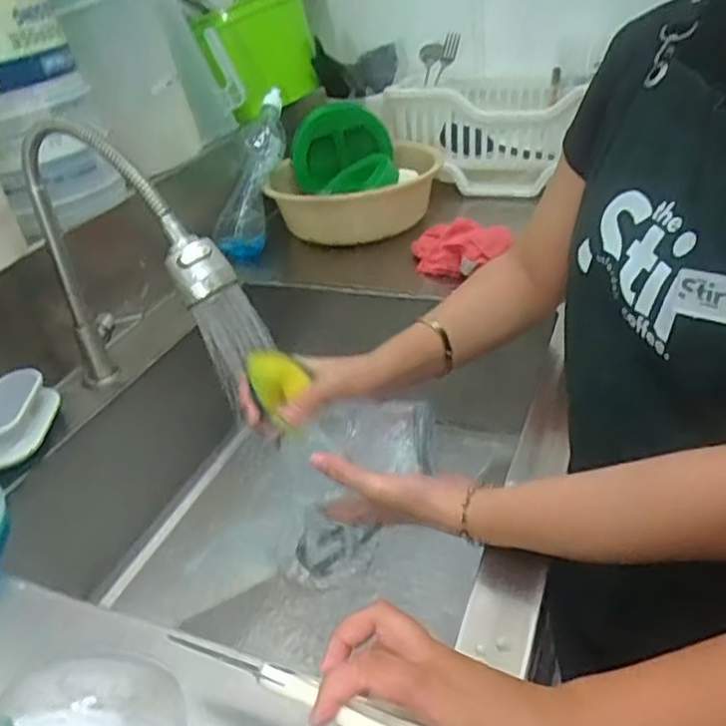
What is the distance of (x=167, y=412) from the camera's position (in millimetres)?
904

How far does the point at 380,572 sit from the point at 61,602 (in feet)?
1.155

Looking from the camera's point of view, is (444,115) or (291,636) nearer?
(291,636)

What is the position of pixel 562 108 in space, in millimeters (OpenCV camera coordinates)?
(307, -391, 1032)

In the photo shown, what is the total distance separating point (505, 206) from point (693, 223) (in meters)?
0.690

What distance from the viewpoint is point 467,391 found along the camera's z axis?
92.0 centimetres

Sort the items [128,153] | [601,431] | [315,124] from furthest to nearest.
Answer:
[315,124], [128,153], [601,431]

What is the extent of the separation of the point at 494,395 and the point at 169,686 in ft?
2.126

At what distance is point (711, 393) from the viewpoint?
41.6 centimetres

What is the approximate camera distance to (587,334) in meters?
0.530

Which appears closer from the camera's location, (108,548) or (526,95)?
(108,548)

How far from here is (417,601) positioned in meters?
0.716

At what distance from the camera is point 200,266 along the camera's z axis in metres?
0.544

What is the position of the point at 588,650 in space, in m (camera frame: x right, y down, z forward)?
(0.222, 0.283, 0.661)

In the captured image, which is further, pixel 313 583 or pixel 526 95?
pixel 526 95

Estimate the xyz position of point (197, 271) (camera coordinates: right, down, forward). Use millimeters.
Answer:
(-134, -74, 545)

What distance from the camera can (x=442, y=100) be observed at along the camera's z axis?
3.422ft

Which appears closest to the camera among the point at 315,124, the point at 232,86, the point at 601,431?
the point at 601,431

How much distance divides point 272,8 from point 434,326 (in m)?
0.641

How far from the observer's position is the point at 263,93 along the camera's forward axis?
40.75 inches

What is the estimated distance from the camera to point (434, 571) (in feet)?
2.435

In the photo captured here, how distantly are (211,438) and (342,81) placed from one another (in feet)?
1.947
